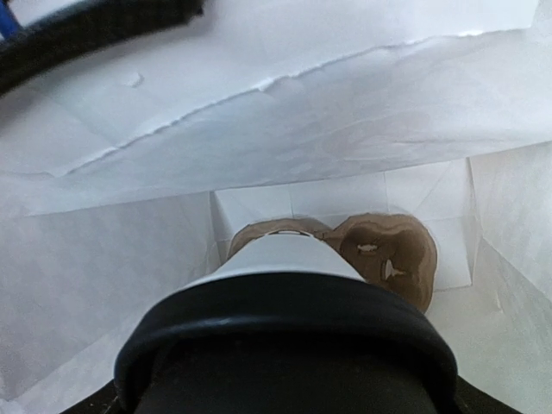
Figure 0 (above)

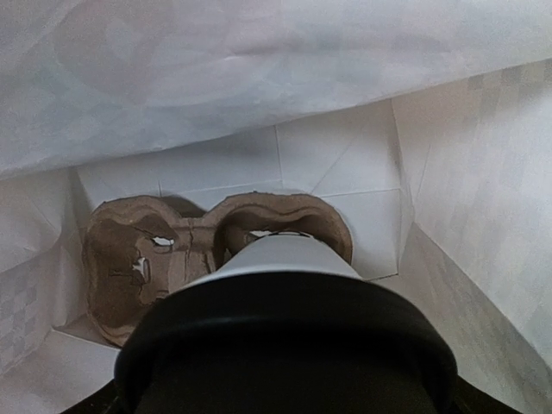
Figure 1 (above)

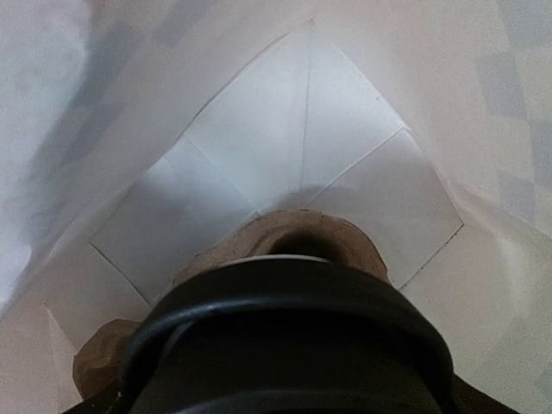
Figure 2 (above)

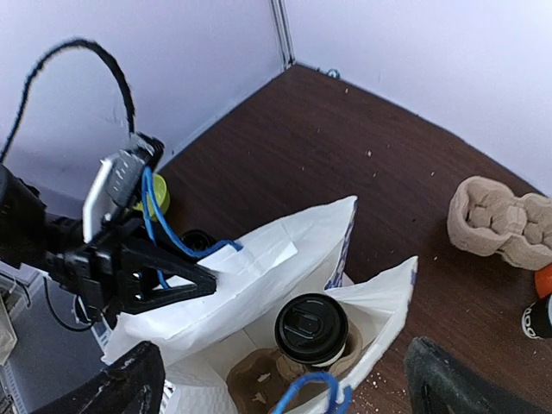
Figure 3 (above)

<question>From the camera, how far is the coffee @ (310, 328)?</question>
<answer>Somewhere near 31.5 centimeters.</answer>
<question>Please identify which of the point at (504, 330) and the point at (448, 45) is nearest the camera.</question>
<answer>The point at (504, 330) is closer to the camera.</answer>
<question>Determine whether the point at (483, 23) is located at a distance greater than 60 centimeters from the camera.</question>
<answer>No.</answer>
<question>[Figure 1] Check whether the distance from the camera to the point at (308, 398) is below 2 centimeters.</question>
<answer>No.</answer>
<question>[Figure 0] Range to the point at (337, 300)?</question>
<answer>It's 5.1 centimeters away.</answer>
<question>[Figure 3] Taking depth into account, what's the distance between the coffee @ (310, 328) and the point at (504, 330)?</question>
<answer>Around 35.4 centimeters, point to point.</answer>
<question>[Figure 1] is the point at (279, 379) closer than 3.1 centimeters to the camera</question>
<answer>No.</answer>
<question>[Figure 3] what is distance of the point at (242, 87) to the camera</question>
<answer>The depth is 79.6 centimeters.</answer>
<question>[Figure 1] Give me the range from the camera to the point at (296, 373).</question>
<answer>The point at (296, 373) sits about 4.5 centimeters away.</answer>
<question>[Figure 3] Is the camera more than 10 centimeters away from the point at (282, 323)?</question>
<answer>Yes.</answer>
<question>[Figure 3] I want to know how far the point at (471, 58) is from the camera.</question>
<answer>Close to 42.5 centimeters.</answer>
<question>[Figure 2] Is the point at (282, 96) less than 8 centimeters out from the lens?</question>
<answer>No.</answer>
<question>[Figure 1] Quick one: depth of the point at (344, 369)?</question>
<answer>Close to 4.7 centimeters.</answer>
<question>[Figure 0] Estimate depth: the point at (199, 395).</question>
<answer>Roughly 4.0 centimeters from the viewpoint.</answer>
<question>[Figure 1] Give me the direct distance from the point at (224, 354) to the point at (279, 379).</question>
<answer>About 1.2 centimeters apart.</answer>
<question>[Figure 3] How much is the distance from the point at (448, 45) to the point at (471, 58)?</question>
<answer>About 5.1 centimeters.</answer>
